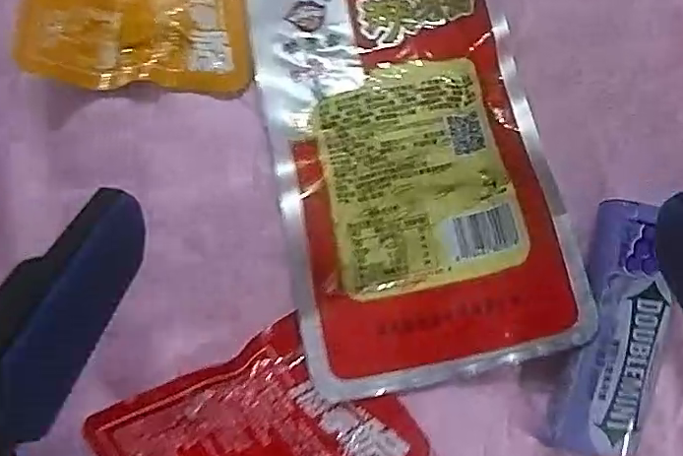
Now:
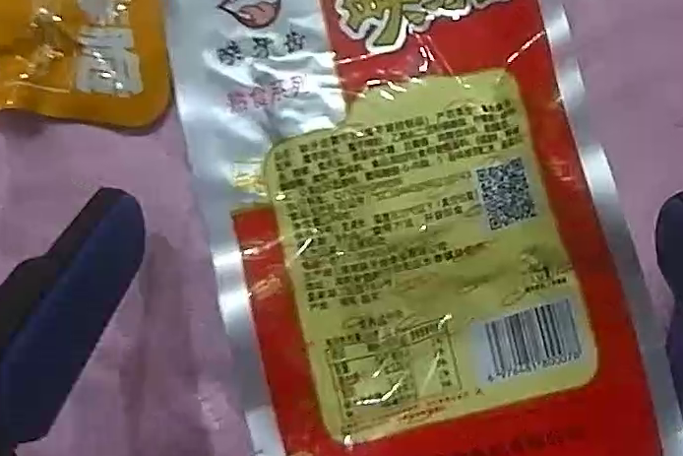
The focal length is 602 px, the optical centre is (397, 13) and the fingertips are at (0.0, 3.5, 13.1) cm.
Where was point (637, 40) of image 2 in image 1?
[556, 41]
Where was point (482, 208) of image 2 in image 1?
[450, 141]
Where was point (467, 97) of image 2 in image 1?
[441, 73]
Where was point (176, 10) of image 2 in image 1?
[256, 21]
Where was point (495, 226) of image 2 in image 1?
[459, 153]
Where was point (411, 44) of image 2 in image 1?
[406, 42]
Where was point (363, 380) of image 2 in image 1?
[371, 253]
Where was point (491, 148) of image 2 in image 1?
[457, 105]
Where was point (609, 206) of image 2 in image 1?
[535, 143]
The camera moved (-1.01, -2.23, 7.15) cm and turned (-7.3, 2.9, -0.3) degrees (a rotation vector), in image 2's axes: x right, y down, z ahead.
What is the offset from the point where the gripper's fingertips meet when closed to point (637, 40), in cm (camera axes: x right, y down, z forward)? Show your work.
In image 1: (556, 41)
Lens distortion: noticeable, but triangulation still works here
Without the rotation = (556, 41) rotated by (7.3, -2.9, 0.3) degrees = (524, -35)
Shift in x = 524 − 637 = -113 px
Pixels from centre = 524 − 397 = 127 px
Depth = (focal length × move right − pixels from centre × move ahead) / shift = (602 × (-1.01) − 127 × 7.15) / (-113) = (-608.02 − 908.05) / (-113) = -1516.07 / (-113) = 13.4 cm
Right of the camera ≈ 5.7 cm
Down from the camera ≈ 0.7 cm
From the fingertips = (right, down, depth) − fingertips = (5.7, 0.7, 13.4) − (0.0, 3.5, 13.1) = (5.7, -2.8, 0.3) cm
Would the fingertips close on that exact spot? no
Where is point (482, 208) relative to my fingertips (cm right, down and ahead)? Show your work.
In image 1: (450, 141)
Lens distortion: small
Without the rotation = (450, 141) rotated by (7.3, -2.9, 0.3) degrees = (418, 62)
Shift in y = 62 − 208 = -146 px
Pixels from centre = 62 − 13 = 49 px
Depth = (focal length × move down − pixels from centre × move ahead) / shift = (602 × (-2.23) − 49 × 7.15) / (-146) = (-1342.46 − 350.35) / (-146) = -1692.81 / (-146) = 11.6 cm
Right of the camera ≈ 1.7 cm
Down from the camera ≈ 3.9 cm
From the fingertips = (right, down, depth) − fingertips = (1.7, 3.9, 11.6) − (0.0, 3.5, 13.1) = (1.7, 0.4, -1.5) cm
Would the fingertips close on that exact spot? yes
